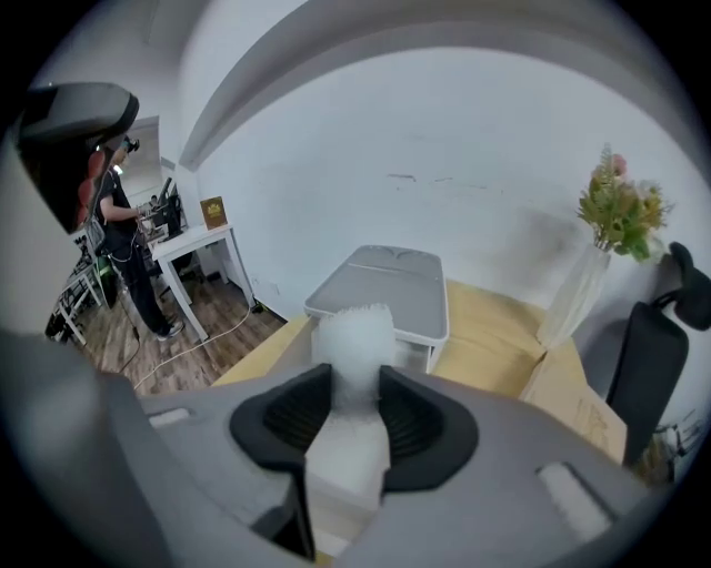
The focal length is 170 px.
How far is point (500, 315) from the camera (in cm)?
34.0
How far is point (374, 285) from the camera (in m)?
0.300
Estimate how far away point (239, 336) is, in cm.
114.9
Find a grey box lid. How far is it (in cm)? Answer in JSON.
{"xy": [403, 279], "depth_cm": 31.3}
